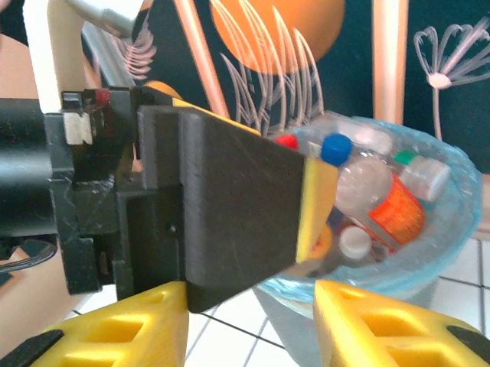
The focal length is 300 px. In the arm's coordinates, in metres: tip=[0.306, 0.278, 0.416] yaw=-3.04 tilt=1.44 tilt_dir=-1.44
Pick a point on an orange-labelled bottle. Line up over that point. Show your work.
Orange-labelled bottle: at (387, 205)
Going straight down, the gripper lands at: (251, 298)
Error right in the image ≈ 0.101 m
Error up in the image ≈ 0.158 m
Image right, in the arm's axes = (cos(yaw), sin(yaw)) = (cos(-3.04), sin(-3.04)) = (-0.995, -0.101)
Image up, in the arm's axes = (-sin(yaw), cos(yaw)) = (0.101, -0.995)
Move = error right × image right + error up × image up = 0.101 × (-0.995, -0.101) + 0.158 × (0.101, -0.995) = (-0.085, -0.167) m
New position = tip + move = (0.306, 0.278) + (-0.085, -0.167) = (0.221, 0.111) m
Distance to move = √((-0.085)² + (-0.167)²) = 0.187 m
Already lined up (within 0.02 m)? 0.187 ≥ 0.02, so no
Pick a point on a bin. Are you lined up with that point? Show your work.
Bin: at (452, 222)
Going straight down, the gripper lands at: (251, 298)
Error right in the image ≈ 0.138 m
Error up in the image ≈ 0.124 m
Image right, in the arm's axes = (cos(yaw), sin(yaw)) = (cos(-3.04), sin(-3.04)) = (-0.995, -0.101)
Image up, in the arm's axes = (-sin(yaw), cos(yaw)) = (0.101, -0.995)
Move = error right × image right + error up × image up = 0.138 × (-0.995, -0.101) + 0.124 × (0.101, -0.995) = (-0.125, -0.137) m
New position = tip + move = (0.306, 0.278) + (-0.125, -0.137) = (0.181, 0.141) m
Distance to move = √((-0.125)² + (-0.137)²) = 0.185 m
Lined up (within 0.02 m)? 0.185 ≥ 0.02, so no
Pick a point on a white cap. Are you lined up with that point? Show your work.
White cap: at (354, 241)
Going straight down, the gripper lands at: (251, 298)
Error right in the image ≈ 0.071 m
Error up in the image ≈ 0.166 m
Image right, in the arm's axes = (cos(yaw), sin(yaw)) = (cos(-3.04), sin(-3.04)) = (-0.995, -0.101)
Image up, in the arm's axes = (-sin(yaw), cos(yaw)) = (0.101, -0.995)
Move = error right × image right + error up × image up = 0.071 × (-0.995, -0.101) + 0.166 × (0.101, -0.995) = (-0.054, -0.172) m
New position = tip + move = (0.306, 0.278) + (-0.054, -0.172) = (0.252, 0.106) m
Distance to move = √((-0.054)² + (-0.172)²) = 0.180 m
Lined up (within 0.02 m)? 0.180 ≥ 0.02, so no
